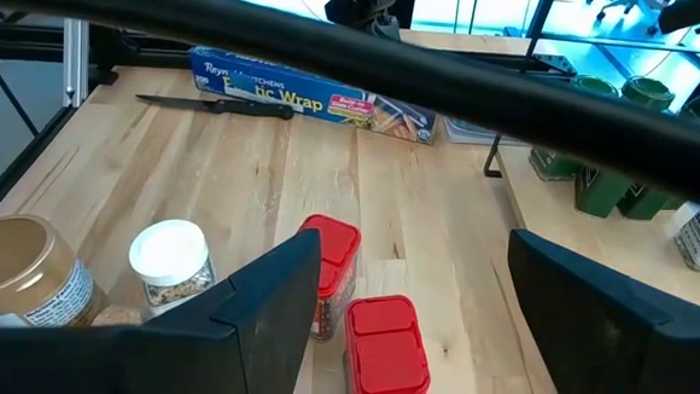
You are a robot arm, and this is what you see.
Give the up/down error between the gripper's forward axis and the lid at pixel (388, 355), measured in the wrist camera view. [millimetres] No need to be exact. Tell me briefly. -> Target offset 131 mm down.
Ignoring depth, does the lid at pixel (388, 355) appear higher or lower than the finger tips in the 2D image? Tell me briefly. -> The lid at pixel (388, 355) is lower in the 2D image.
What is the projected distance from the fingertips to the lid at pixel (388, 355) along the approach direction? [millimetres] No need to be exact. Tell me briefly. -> Roughly 91 mm ahead of the tips.
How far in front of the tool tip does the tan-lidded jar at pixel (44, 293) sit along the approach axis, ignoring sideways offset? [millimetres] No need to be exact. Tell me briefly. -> 101 mm forward.
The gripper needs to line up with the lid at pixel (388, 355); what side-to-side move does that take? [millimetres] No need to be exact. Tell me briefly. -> Approximately 6 mm left.
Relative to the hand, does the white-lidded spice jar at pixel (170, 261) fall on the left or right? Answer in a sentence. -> The answer is left.
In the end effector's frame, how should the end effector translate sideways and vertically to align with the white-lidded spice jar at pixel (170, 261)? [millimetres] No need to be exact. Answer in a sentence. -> It's 142 mm left and 79 mm down in the gripper's frame.
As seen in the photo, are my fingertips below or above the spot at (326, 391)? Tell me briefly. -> In the photo, the fingertips are above the spot at (326, 391).
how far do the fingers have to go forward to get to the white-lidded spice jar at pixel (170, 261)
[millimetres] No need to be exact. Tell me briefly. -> About 114 mm.
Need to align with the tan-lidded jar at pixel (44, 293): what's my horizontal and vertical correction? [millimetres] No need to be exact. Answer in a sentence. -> Slide 216 mm left and 93 mm down.
